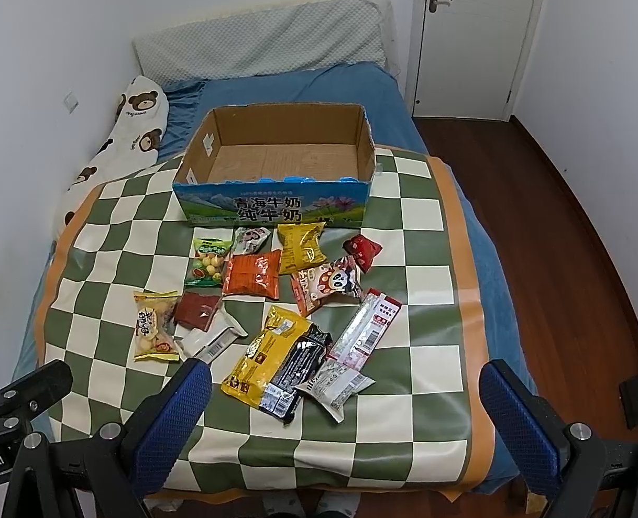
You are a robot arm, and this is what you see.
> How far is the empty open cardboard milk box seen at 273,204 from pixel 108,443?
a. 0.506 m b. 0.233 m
a. 0.506 m
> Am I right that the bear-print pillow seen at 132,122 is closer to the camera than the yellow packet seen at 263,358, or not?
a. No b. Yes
a. No
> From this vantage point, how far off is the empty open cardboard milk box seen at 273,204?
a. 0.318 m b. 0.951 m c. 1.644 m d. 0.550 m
d. 0.550 m
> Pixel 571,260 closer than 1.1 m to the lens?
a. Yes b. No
b. No
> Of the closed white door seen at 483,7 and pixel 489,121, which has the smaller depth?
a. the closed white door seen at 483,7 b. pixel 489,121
a. the closed white door seen at 483,7
